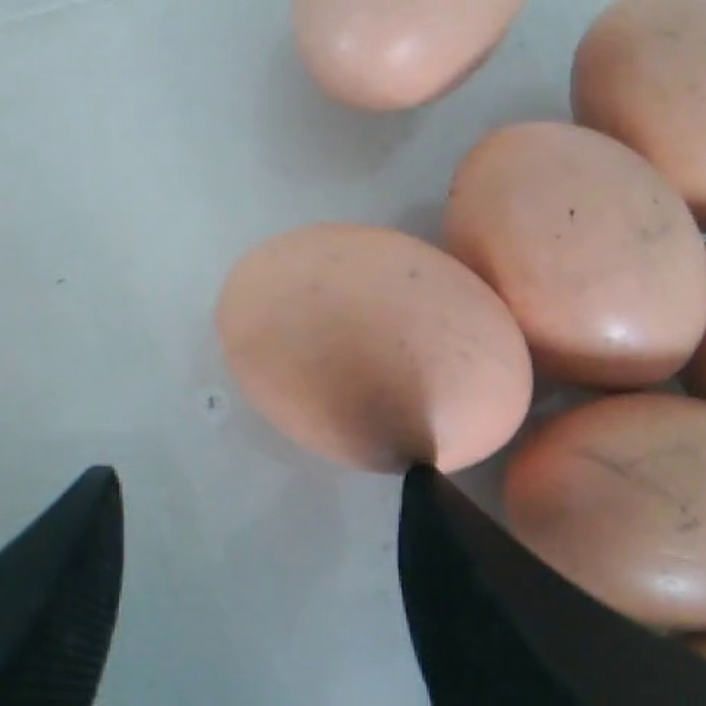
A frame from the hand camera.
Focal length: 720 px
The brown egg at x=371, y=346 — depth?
The depth is 0.116m.

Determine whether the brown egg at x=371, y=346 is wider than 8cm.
no

